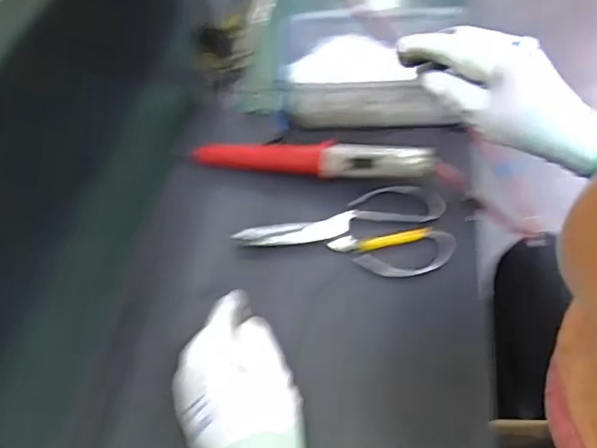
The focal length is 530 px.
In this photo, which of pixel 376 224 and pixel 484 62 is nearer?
pixel 484 62

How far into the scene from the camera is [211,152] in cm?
59.7

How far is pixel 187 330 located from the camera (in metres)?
0.486

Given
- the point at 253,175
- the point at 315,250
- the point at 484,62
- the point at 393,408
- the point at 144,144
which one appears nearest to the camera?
the point at 484,62

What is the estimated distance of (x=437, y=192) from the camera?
0.555 m

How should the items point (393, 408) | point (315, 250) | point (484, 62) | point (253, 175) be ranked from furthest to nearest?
point (253, 175) > point (315, 250) > point (393, 408) > point (484, 62)

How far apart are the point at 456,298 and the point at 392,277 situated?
0.205 ft

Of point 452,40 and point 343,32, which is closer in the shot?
point 452,40

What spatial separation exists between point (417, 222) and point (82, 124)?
40.3 cm

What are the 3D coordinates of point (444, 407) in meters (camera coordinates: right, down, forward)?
(0.126, 0.157, 0.431)

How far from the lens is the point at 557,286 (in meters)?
0.703

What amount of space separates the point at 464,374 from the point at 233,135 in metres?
0.391

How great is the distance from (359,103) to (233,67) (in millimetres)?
173

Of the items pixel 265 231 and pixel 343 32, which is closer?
pixel 265 231

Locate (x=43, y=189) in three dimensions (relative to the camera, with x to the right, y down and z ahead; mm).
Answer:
(-310, -40, 672)

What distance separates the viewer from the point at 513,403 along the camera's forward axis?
701mm

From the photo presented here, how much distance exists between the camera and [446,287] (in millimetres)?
482

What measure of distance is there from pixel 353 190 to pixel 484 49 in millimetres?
208

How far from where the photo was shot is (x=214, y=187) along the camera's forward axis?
1.899 ft

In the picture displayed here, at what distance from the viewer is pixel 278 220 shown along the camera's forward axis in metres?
0.567

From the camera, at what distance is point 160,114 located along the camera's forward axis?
0.662 meters

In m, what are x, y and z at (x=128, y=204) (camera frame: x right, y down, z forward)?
(-0.211, -0.022, 0.681)

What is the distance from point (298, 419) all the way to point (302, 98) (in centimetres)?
36.8
